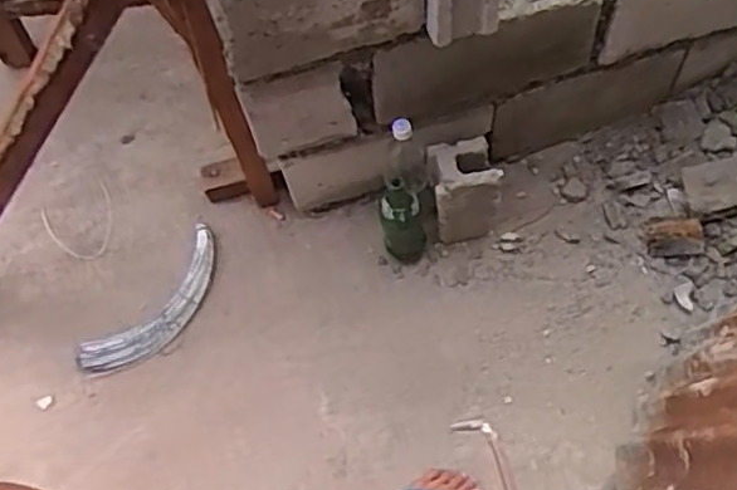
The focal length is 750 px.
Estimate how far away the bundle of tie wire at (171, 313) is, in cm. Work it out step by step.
Edge pixels: (216, 239), (85, 373)
True span ≈ 36.3 cm
Span in the image = √((216 - 85)² + (373 - 239)²) = 187 px
Depth = focal length · true span / span in the image = 750 · 36.3 / 187 = 145.6 cm
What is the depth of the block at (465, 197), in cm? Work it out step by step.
Edge pixels: (465, 140), (465, 242)
True span ≈ 19.2 cm
Span in the image = 242 - 140 = 102 px
Depth = focal length · true span / span in the image = 750 · 19.2 / 102 = 141.2 cm
